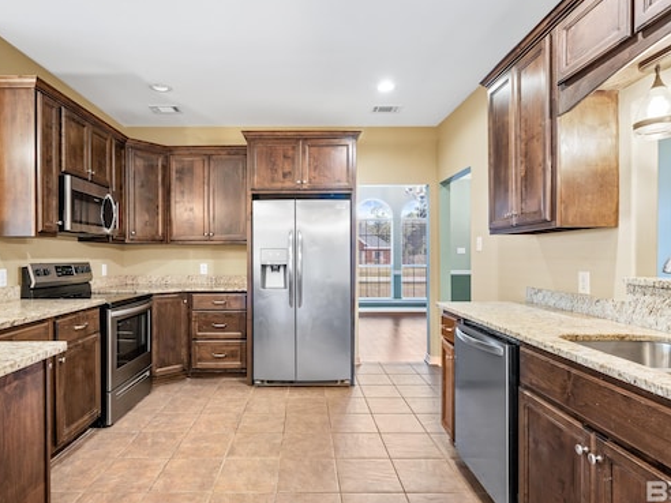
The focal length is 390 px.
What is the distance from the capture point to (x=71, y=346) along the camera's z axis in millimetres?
2353

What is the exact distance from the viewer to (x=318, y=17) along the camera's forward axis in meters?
2.40

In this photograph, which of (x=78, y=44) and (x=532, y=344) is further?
(x=78, y=44)

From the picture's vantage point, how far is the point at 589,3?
1775mm

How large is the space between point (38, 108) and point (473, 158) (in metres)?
3.45

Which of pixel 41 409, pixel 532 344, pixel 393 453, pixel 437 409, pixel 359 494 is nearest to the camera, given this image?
pixel 41 409

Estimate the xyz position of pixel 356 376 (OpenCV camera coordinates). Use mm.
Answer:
(197, 1272, 3980)

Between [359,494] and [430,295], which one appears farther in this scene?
[430,295]

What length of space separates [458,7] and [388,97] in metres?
1.33

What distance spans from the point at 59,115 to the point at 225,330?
227 centimetres

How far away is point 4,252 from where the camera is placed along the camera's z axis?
8.07 feet

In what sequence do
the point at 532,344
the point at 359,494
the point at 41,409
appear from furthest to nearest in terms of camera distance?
the point at 359,494, the point at 532,344, the point at 41,409

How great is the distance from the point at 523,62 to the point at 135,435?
3.37 m

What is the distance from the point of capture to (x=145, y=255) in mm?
4208

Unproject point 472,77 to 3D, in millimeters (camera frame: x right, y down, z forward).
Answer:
(1124, -1453, 3354)

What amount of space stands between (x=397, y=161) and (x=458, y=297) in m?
2.77

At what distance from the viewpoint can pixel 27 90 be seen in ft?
7.68

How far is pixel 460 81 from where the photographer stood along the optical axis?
342cm

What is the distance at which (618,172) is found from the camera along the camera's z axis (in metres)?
2.09

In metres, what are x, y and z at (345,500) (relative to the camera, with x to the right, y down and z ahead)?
(0.04, 1.27, 1.99)

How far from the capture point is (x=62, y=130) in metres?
2.61

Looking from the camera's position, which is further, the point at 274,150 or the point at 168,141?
the point at 168,141

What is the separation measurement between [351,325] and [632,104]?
8.23ft
